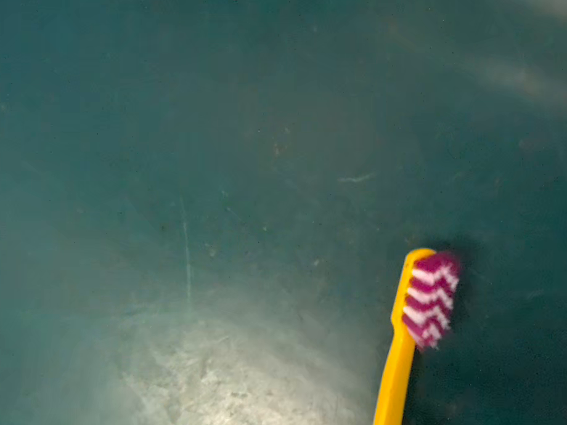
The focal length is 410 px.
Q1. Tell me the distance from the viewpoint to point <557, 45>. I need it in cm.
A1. 12.4

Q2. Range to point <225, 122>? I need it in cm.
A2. 16.0

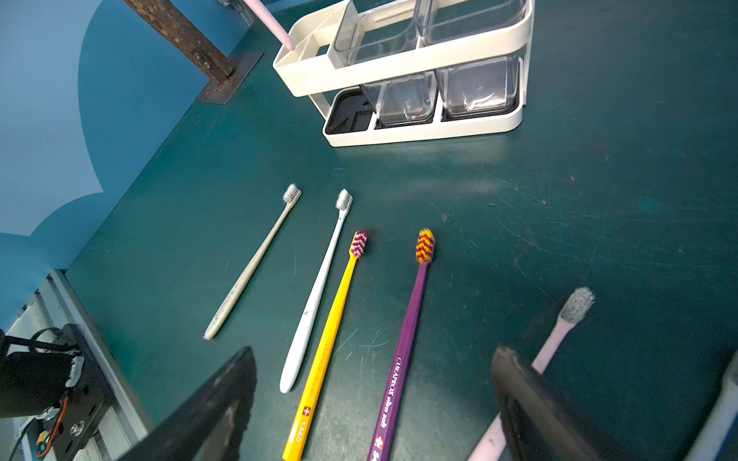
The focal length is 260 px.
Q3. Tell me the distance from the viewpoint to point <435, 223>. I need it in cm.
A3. 24.4

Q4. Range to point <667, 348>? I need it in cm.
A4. 15.6

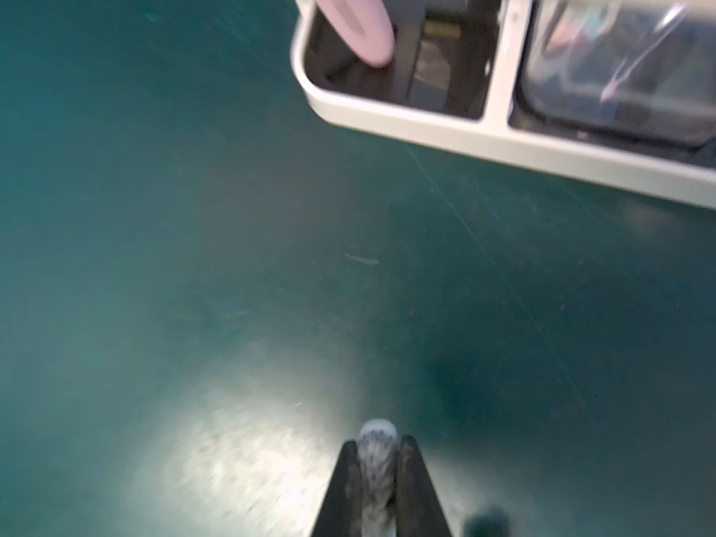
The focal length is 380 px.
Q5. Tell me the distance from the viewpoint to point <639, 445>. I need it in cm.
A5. 12.7

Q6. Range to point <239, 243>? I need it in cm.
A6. 14.9

